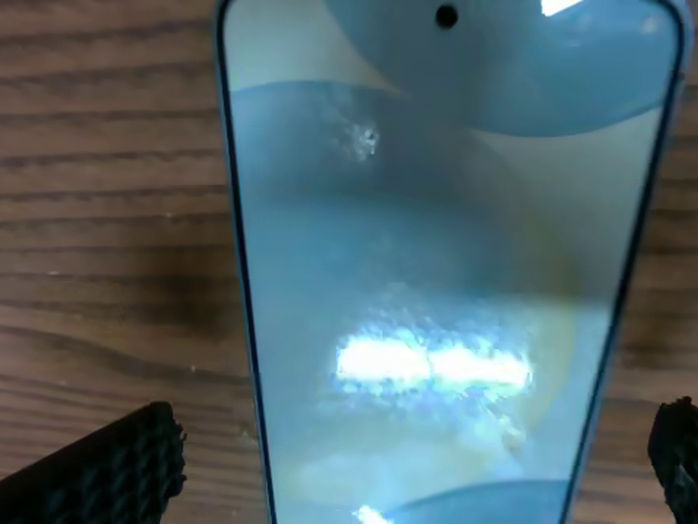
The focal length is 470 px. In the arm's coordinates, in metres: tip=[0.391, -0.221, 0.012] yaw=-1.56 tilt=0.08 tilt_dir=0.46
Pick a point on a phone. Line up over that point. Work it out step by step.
Phone: at (445, 125)
Going straight down, the gripper lands at: (404, 395)
Gap right in the image ≈ 0.007 m
Gap up in the image ≈ 0.059 m
Image right, in the arm's axes = (cos(yaw), sin(yaw)) = (cos(-1.56), sin(-1.56)) = (0.011, -1.000)
Image up, in the arm's axes = (-sin(yaw), cos(yaw)) = (1.000, 0.011)
Move = gap right · image right + gap up · image up = 0.007 · (0.011, -1.000) + 0.059 · (1.000, 0.011) = (0.059, -0.006) m
Goal = tip + move = (0.391, -0.221) + (0.059, -0.006) = (0.450, -0.227) m
Length of the move = √(0.059² + (-0.006)²) = 0.059 m
Lined up to begin with (within 0.02 m)? 0.059 ≥ 0.02, so no
